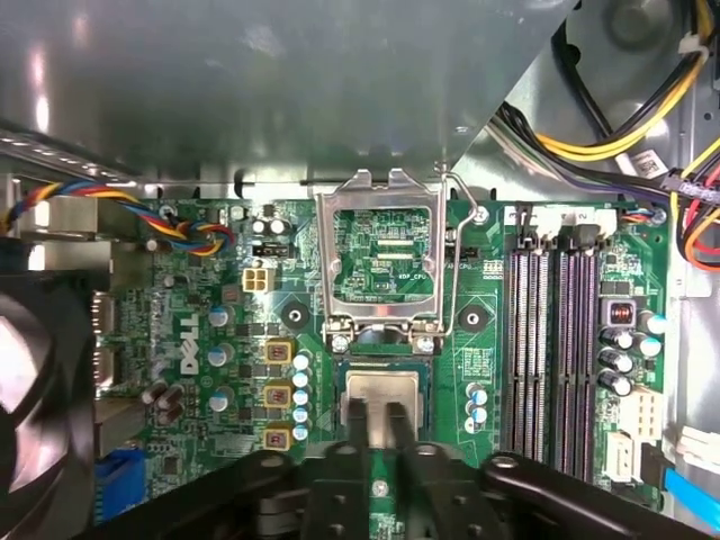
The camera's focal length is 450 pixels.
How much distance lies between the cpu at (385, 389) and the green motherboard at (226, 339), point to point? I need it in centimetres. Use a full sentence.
The straight-line distance between the cpu at (385, 389) and the green motherboard at (226, 339) is 7.1 cm.
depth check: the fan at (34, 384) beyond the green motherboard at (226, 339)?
No.
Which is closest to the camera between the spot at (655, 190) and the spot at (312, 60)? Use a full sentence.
Measured from the camera, the closer of the spot at (655, 190) and the spot at (312, 60) is the spot at (312, 60).
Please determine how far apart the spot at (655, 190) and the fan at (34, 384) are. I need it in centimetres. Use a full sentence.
A straight line from the spot at (655, 190) to the fan at (34, 384) would be 22.3 cm long.
